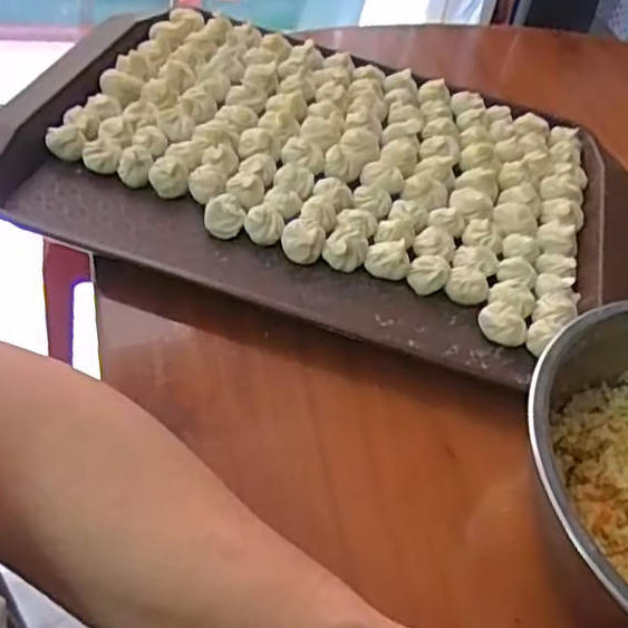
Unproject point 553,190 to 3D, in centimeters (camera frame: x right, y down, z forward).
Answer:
(17.5, -9.0, 52.6)

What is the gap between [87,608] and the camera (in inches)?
11.40

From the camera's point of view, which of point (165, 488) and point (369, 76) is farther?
point (369, 76)

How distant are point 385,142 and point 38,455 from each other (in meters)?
0.335

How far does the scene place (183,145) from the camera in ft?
1.615

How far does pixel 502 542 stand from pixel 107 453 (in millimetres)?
234

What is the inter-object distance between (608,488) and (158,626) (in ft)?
0.690

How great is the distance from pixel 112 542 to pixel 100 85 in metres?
0.371

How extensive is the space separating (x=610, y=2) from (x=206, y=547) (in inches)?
59.10

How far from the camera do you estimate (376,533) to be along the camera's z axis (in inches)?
15.17

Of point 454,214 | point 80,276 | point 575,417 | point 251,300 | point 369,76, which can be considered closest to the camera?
point 575,417

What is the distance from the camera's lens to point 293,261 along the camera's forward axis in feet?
1.486

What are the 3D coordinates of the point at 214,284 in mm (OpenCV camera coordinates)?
(-57, -17, 420)

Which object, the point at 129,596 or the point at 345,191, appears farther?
the point at 345,191

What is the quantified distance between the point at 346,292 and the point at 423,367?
71mm

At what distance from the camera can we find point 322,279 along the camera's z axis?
0.455 metres

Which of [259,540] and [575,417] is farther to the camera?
[575,417]

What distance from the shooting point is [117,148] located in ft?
1.597

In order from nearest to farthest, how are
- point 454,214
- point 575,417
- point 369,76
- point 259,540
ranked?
point 259,540 → point 575,417 → point 454,214 → point 369,76

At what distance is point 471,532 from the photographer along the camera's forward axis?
0.418m

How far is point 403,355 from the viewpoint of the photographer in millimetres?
408

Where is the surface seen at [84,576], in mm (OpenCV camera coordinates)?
(-86, 98, 282)

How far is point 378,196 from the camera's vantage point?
0.488 meters
